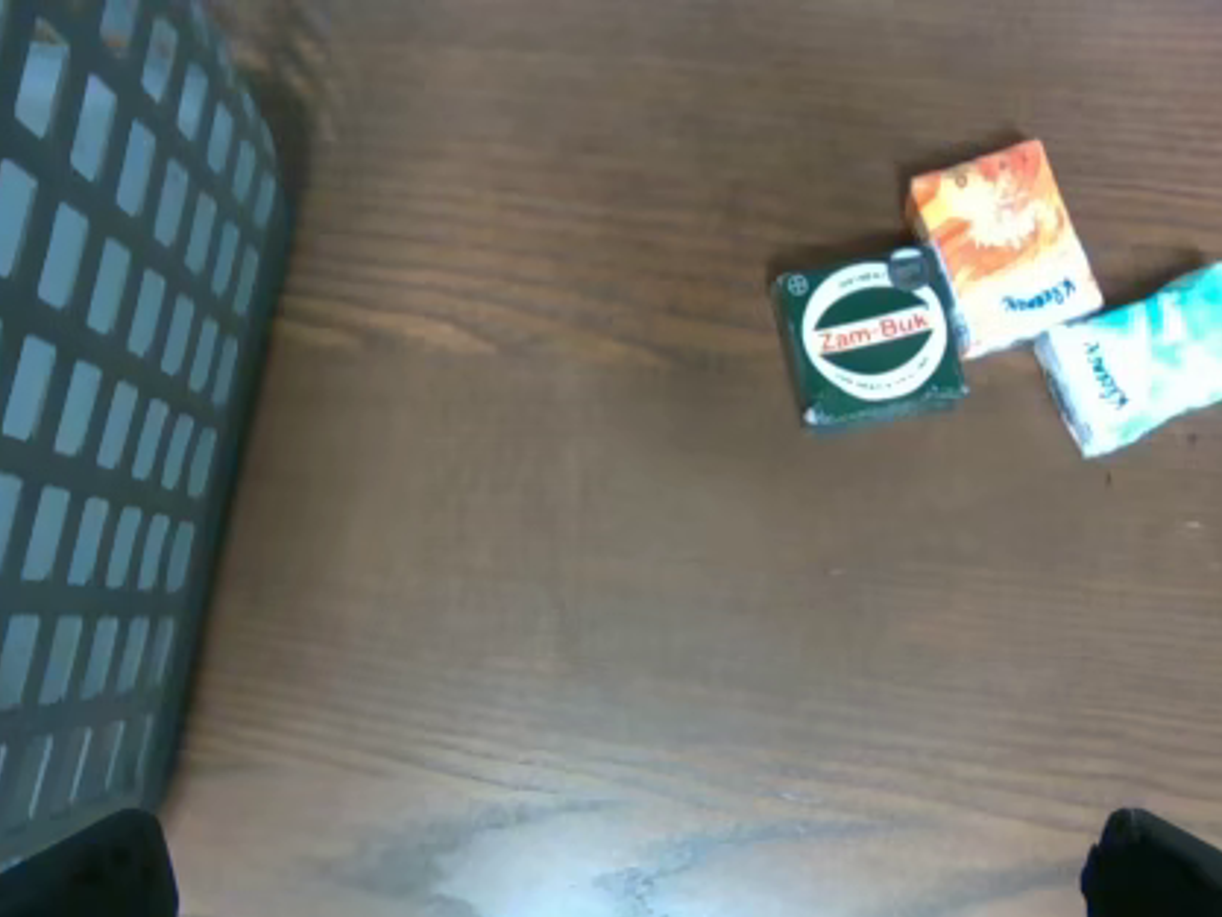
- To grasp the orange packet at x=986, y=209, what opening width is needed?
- 49mm
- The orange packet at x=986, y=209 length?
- 74mm
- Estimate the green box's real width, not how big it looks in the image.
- 67mm
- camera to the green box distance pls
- 373mm
